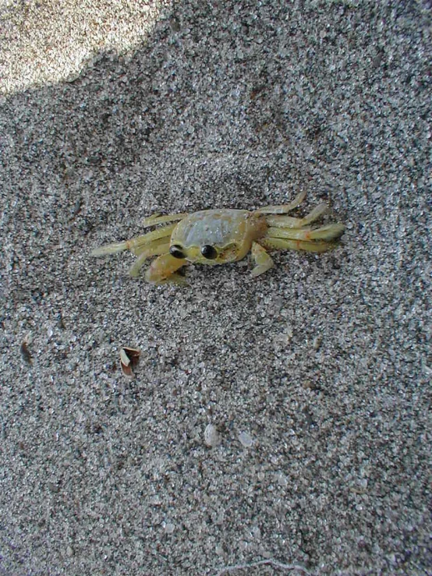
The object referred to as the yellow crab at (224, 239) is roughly 5.5 centimeters long.
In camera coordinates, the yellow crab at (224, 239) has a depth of 12.8 centimeters.
